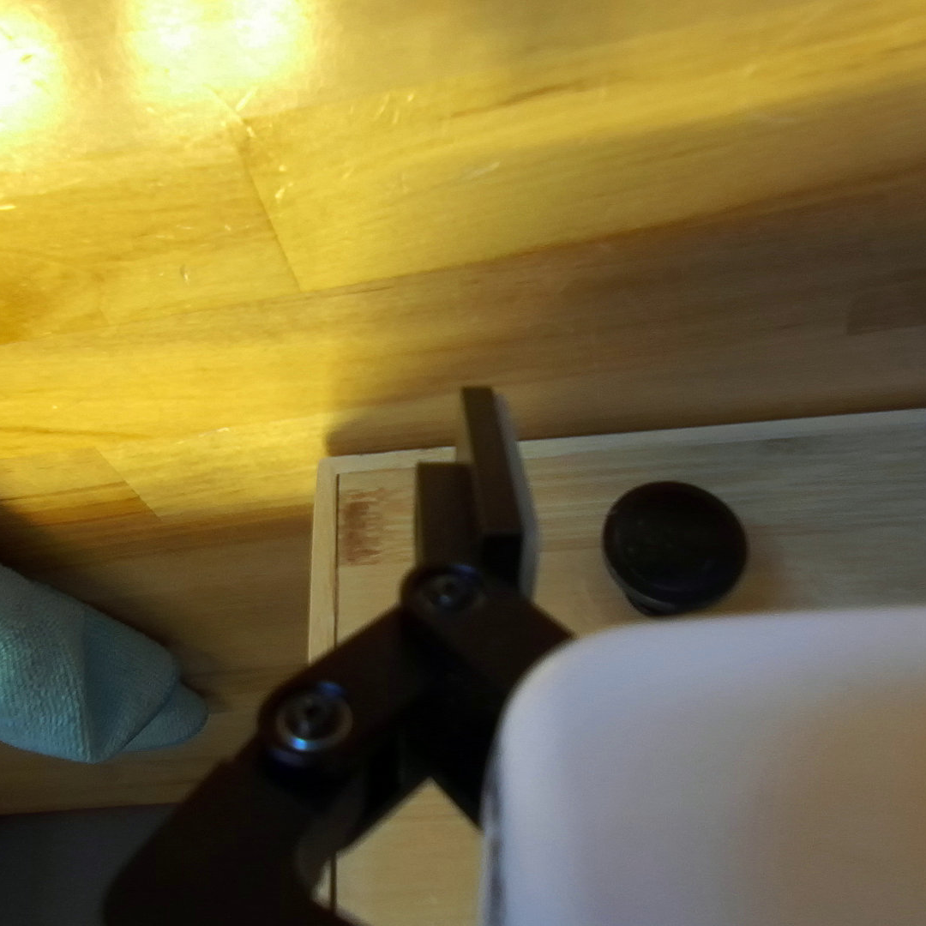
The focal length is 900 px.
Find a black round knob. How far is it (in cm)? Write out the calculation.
Location: (672, 535)
Endpoints: (608, 568), (740, 524)
Size in pixels = sqrt((740 - 608)**2 + (568 - 524)**2) = 139 px
Physical size ~ 3.0 cm
Depth = focal length * physical size / size in pixels = 900 * 3.0 / 139 = 19.4 cm
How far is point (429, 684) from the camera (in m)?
0.097
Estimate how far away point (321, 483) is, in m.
0.241
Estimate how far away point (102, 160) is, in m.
0.169
